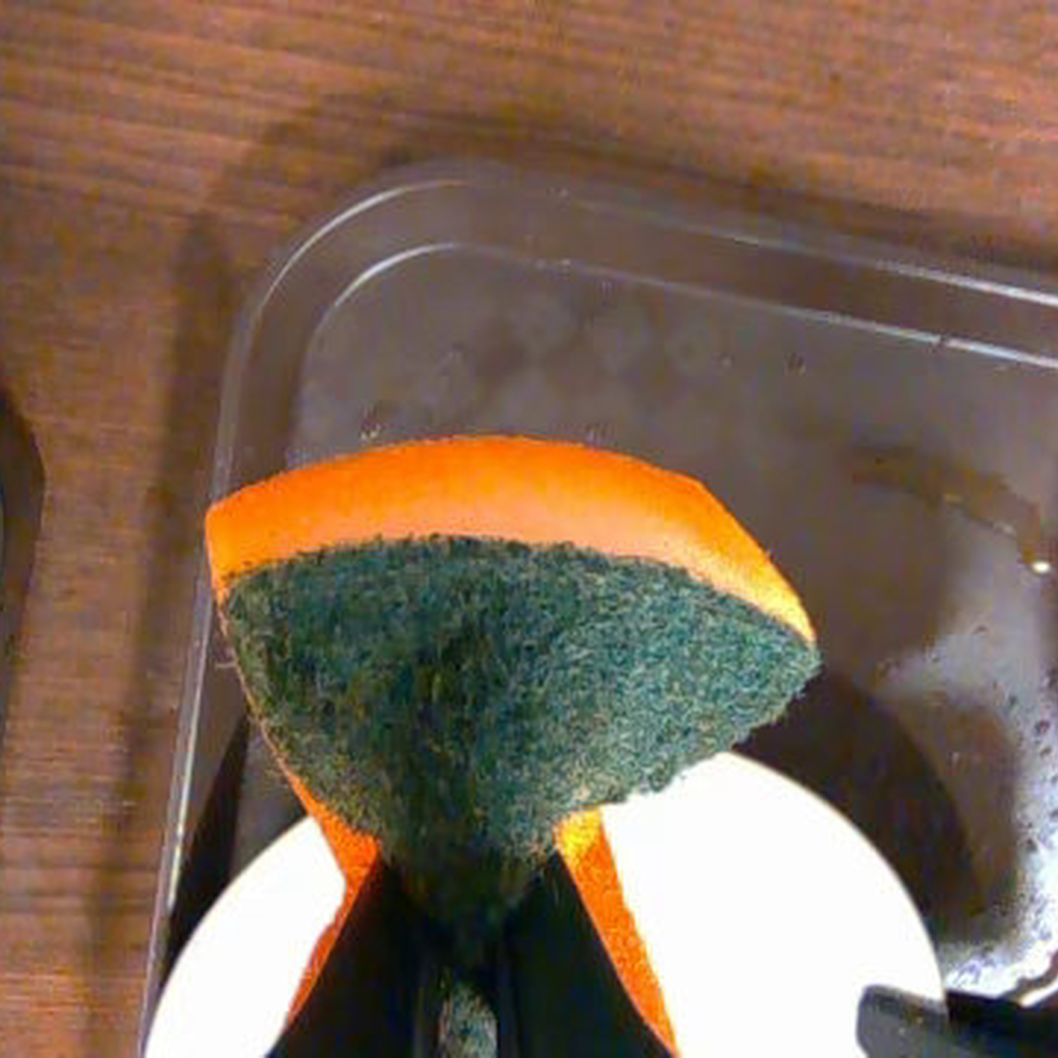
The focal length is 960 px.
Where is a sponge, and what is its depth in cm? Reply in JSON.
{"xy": [518, 621], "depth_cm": 7.9}
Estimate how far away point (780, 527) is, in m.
0.22
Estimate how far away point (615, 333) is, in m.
0.21
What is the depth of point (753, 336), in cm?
21.3
